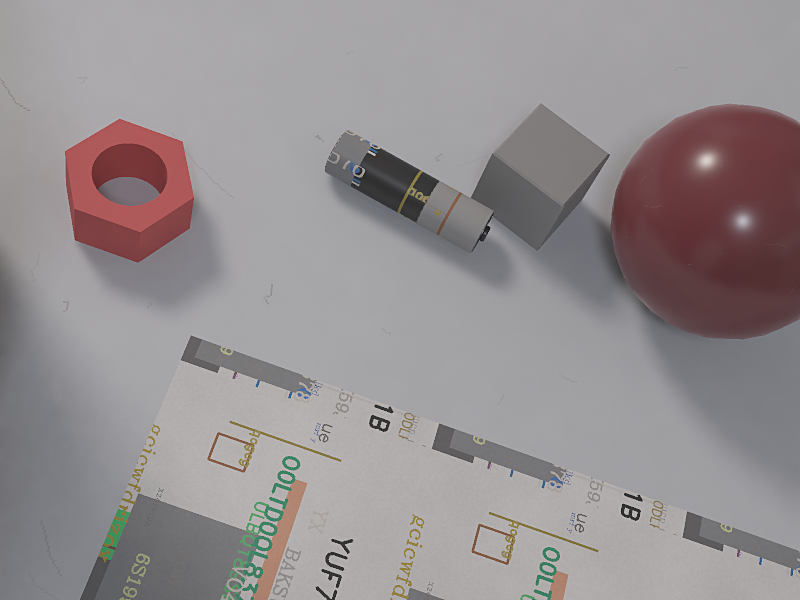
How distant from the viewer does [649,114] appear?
16.68 inches

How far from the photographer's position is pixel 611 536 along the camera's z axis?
0.350 metres

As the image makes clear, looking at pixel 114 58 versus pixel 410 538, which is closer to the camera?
pixel 410 538

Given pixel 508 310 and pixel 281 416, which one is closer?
pixel 281 416

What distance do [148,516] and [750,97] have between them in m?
0.247

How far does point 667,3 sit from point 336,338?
183mm

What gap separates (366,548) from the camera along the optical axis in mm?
333

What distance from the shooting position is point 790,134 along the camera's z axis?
0.344 meters

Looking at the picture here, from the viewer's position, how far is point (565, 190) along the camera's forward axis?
14.53 inches

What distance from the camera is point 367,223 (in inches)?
14.98

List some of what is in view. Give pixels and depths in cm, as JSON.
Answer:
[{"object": "ball", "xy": [714, 222], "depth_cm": 33.6}, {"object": "nut", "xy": [135, 161], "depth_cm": 36.4}]

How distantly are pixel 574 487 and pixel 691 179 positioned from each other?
0.293ft

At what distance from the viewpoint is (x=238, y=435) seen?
1.117 ft

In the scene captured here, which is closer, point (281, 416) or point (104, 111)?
point (281, 416)

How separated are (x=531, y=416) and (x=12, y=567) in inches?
5.66

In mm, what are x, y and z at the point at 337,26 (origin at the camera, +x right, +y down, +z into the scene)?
(-20, -88, 413)

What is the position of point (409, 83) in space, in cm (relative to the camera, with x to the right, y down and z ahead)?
(0.3, -6.9, 40.8)

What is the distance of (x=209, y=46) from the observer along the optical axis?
1.307ft
